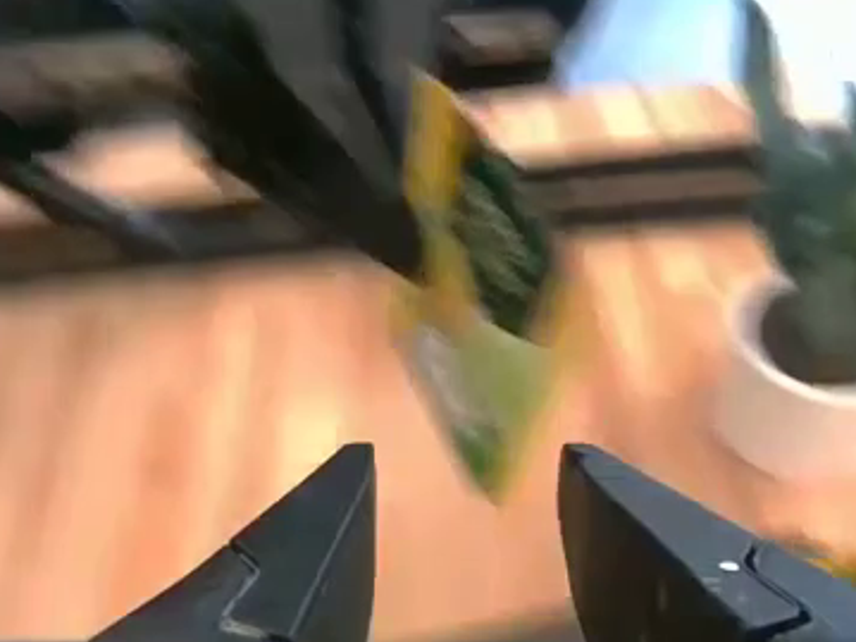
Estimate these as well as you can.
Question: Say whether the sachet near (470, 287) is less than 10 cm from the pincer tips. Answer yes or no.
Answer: yes

